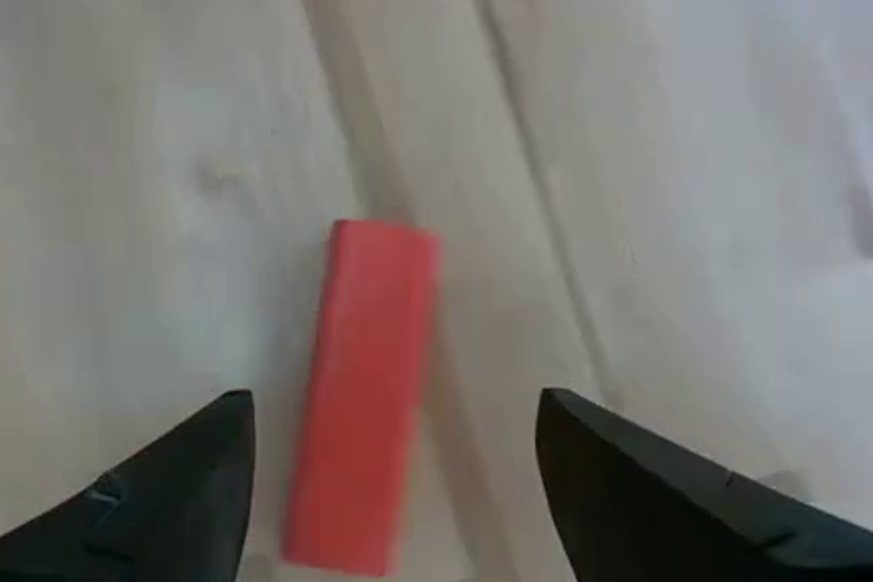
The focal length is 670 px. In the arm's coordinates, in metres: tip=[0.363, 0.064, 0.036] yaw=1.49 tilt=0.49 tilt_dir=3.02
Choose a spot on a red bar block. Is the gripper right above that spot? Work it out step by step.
Red bar block: at (363, 397)
Where the gripper would land: (394, 417)
Offset right in the picture: about -0.007 m
Offset up in the picture: about 0.003 m
Picture right, in the arm's axes = (cos(yaw), sin(yaw)) = (cos(1.49), sin(1.49)) = (0.081, 0.997)
Picture up, in the arm's axes = (-sin(yaw), cos(yaw)) = (-0.997, 0.081)
Move = offset right * picture right + offset up * picture up = -0.007 * (0.081, 0.997) + 0.003 * (-0.997, 0.081) = (-0.004, -0.007) m
New position = tip + move = (0.363, 0.064) + (-0.004, -0.007) = (0.359, 0.057) m
Distance to move = sqrt((-0.004)^2 + (-0.007)^2) = 0.008 m
Lined up (within 0.02 m)? 0.008 < 0.02, so yes
